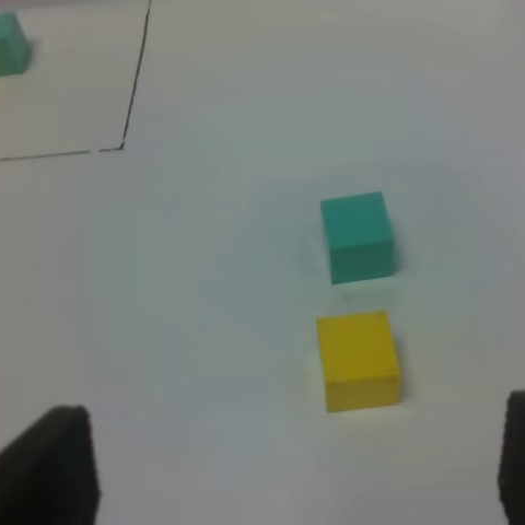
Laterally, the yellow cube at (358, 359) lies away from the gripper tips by 48 millimetres to the right.
